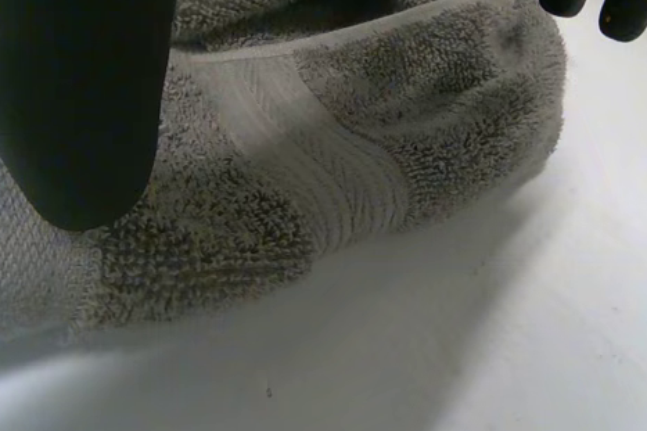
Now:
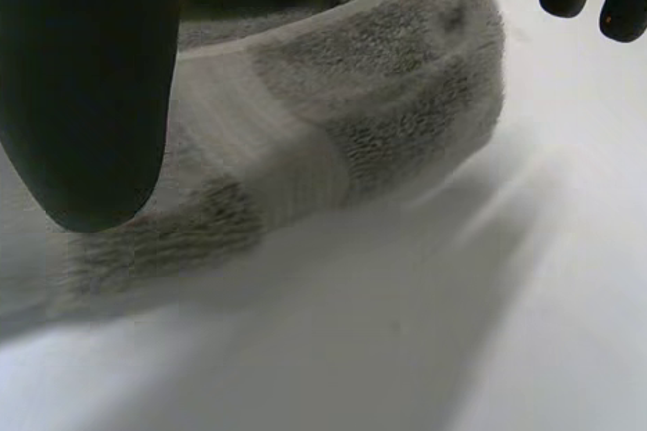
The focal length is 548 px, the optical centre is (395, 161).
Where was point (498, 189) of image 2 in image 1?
[557, 219]
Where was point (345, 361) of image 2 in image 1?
[406, 412]
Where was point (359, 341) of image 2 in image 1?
[421, 389]
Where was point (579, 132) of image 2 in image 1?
[636, 162]
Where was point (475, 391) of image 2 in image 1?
out of view
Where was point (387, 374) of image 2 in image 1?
out of view
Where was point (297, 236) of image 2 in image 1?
[349, 262]
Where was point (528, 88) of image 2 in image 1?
[580, 112]
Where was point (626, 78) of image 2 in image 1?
out of view
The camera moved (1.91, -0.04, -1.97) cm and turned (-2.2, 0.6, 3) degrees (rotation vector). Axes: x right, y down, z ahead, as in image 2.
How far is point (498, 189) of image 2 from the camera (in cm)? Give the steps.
In image 1: (557, 219)
Lens distortion: small
Without the rotation = (557, 219) rotated by (2.2, -0.6, -3) degrees = (553, 189)
Disparity in x = 553 - 498 = 55 px
Pixels from centre = 553 - 395 = 158 px
Depth = (focal length * move right - pixels from centre * move ahead) / disparity = (548 * 1.91 - 158 * (-1.97)) / 55 = (1046.68 - (-311.26)) / 55 = 1357.94 / 55 = 24.7 cm
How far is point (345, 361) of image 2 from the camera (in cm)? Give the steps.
In image 1: (406, 412)
Lens distortion: small
Without the rotation = (406, 412) rotated by (2.2, -0.6, -3) degrees = (412, 386)
Disparity in x = 412 - 345 = 67 px
Pixels from centre = 412 - 395 = 17 px
Depth = (focal length * move right - pixels from centre * move ahead) / disparity = (548 * 1.91 - 17 * (-1.97)) / 67 = (1046.68 - (-33.49)) / 67 = 1080.17 / 67 = 16.1 cm
